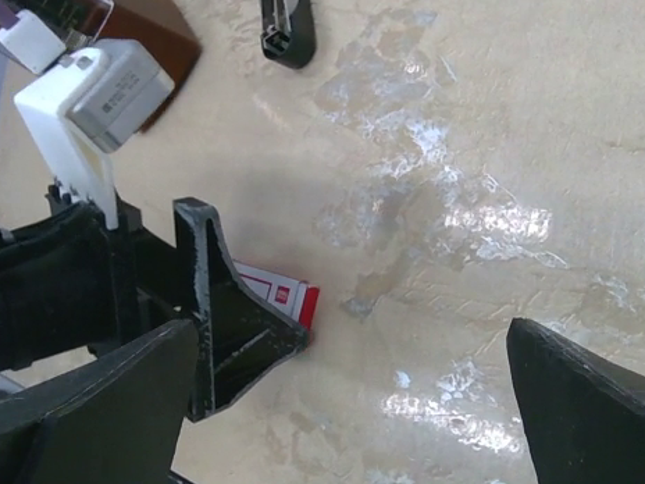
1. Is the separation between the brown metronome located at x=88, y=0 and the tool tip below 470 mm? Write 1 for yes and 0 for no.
1
